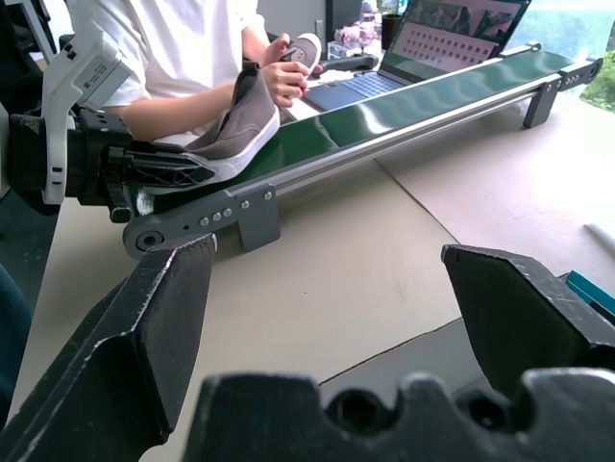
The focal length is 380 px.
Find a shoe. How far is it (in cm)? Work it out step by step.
Position in the image: (304, 50)
Edge pixels: (291, 44), (318, 60)
Size in the image = sqrt((318 - 291)^2 + (60 - 44)^2) = 31 px
Real size: about 6.0 cm
Depth = focal length * real size / size in the image = 380 * 6.0 / 31 = 73.5 cm
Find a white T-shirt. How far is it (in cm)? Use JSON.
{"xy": [180, 45], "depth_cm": 74.5}
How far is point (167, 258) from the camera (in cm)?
7.7
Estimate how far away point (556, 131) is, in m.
0.526
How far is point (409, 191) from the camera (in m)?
0.435
